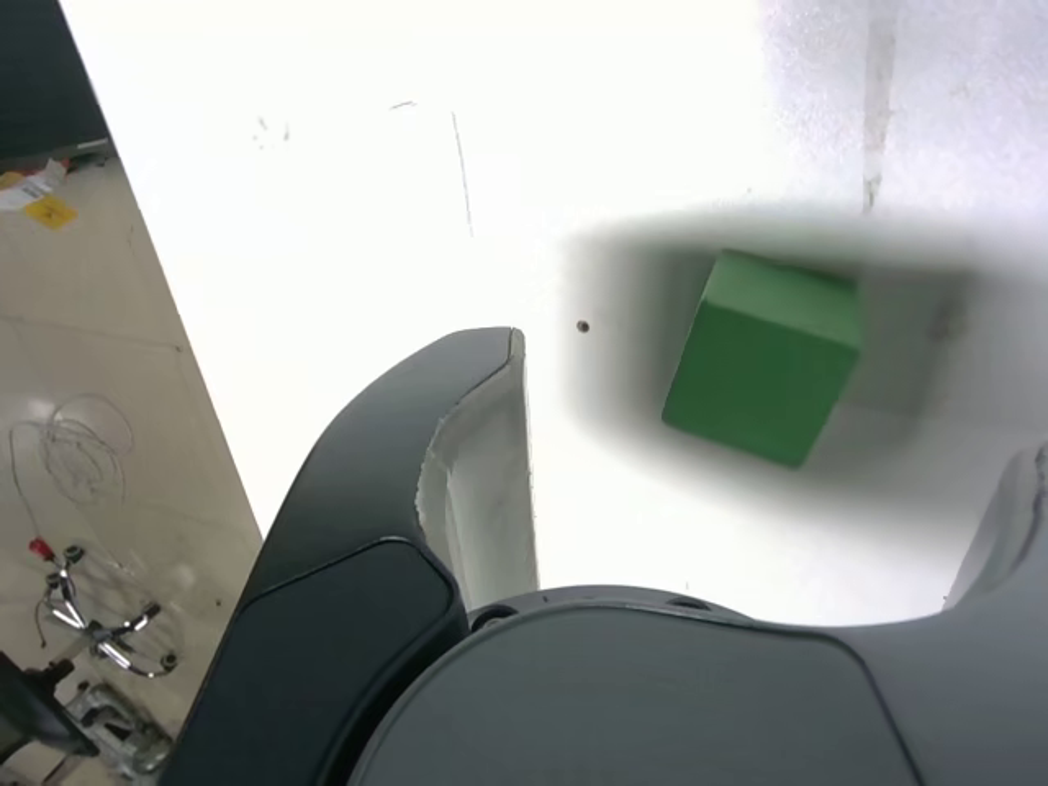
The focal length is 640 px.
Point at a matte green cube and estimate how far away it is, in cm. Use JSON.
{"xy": [762, 356], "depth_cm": 16.1}
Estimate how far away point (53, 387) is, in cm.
182.7
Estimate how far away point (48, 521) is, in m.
2.295
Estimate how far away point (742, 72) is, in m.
0.165
